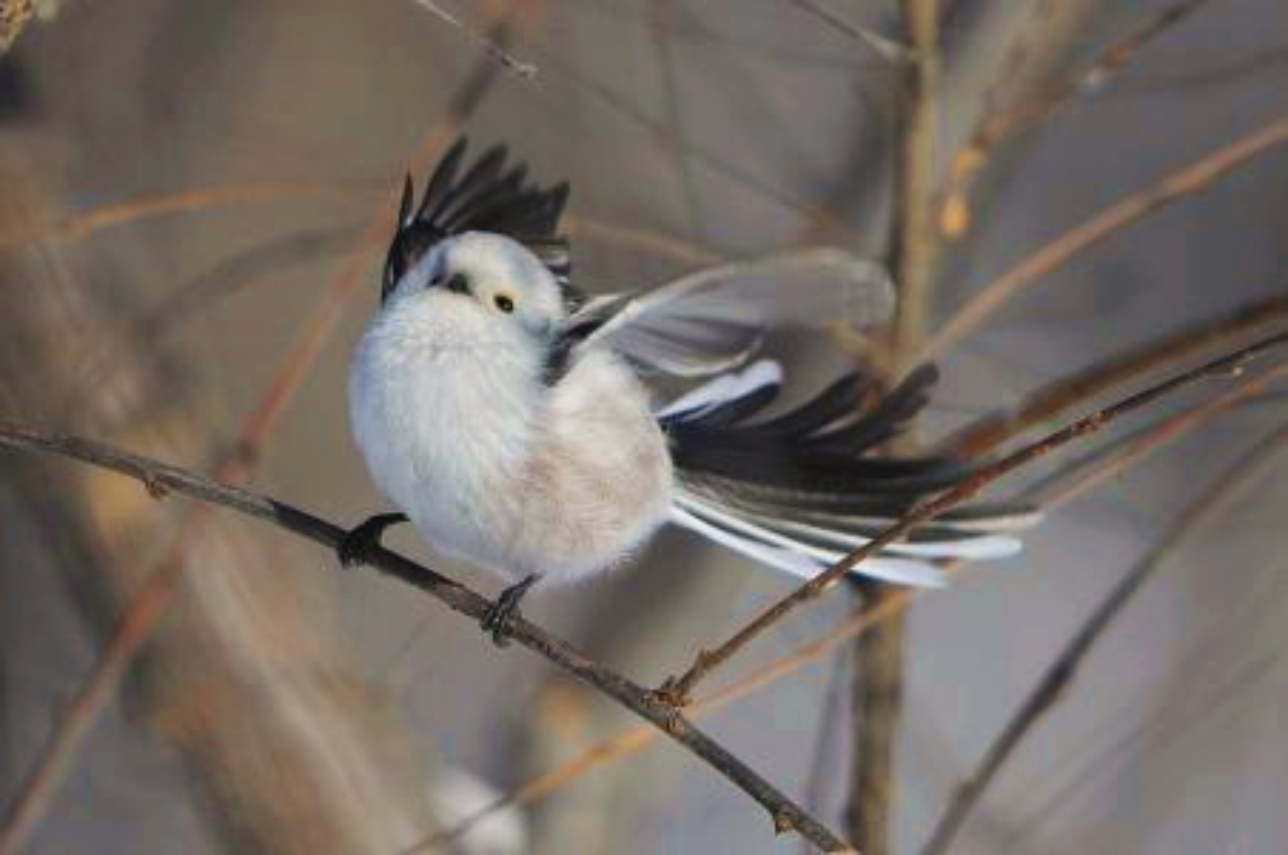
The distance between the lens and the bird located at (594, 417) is 0.412 m.
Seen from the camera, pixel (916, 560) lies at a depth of 0.432 m.
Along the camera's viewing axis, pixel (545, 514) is 0.410 m out.
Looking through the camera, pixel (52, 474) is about 0.538 m away.
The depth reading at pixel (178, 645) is 0.536 m.
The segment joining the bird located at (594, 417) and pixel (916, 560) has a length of 0.058 m.
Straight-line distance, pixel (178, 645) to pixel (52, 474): 0.041 m.
